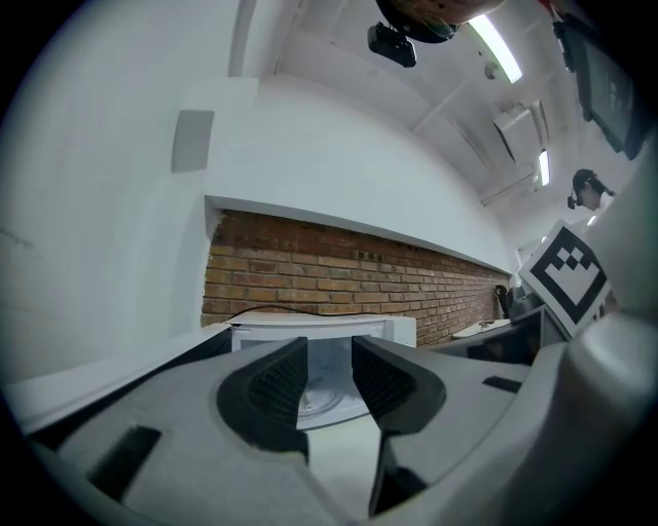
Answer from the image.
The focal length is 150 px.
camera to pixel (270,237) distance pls Approx. 67.6 centimeters.
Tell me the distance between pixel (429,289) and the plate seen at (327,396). Approx. 101.3 centimeters.
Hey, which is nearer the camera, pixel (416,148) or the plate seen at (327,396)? The plate seen at (327,396).
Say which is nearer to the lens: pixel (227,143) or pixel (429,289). Pixel (227,143).
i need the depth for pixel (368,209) Approx. 73.5 centimeters.
